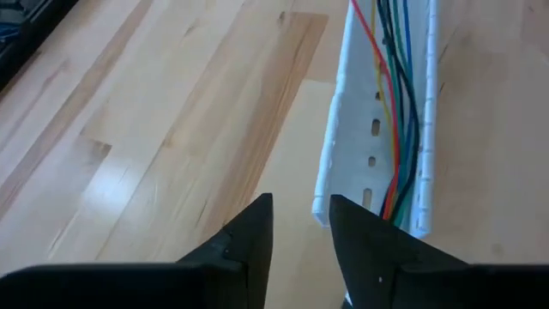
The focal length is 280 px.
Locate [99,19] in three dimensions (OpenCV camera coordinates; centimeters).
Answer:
(-21.0, -16.3, 32.6)

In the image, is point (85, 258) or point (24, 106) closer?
point (85, 258)

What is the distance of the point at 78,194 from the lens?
0.766 ft

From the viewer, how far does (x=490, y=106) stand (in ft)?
0.598

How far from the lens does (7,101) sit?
29.9 centimetres

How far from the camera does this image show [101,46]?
0.304m

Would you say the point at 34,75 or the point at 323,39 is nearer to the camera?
the point at 323,39

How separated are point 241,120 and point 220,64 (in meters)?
0.066

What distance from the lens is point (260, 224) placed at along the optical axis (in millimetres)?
77

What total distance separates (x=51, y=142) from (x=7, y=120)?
0.075m

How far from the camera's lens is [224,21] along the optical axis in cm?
27.8

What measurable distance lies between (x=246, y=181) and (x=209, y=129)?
58 millimetres

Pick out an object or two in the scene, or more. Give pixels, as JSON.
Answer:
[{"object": "cables", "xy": [396, 102]}, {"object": "trough", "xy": [378, 129]}]

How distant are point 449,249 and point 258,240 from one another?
13.8 cm

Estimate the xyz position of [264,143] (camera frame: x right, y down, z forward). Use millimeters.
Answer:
(-9, -10, 212)

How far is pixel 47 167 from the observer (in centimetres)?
25.2

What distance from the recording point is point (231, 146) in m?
0.219

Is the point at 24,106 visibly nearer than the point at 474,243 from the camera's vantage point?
No
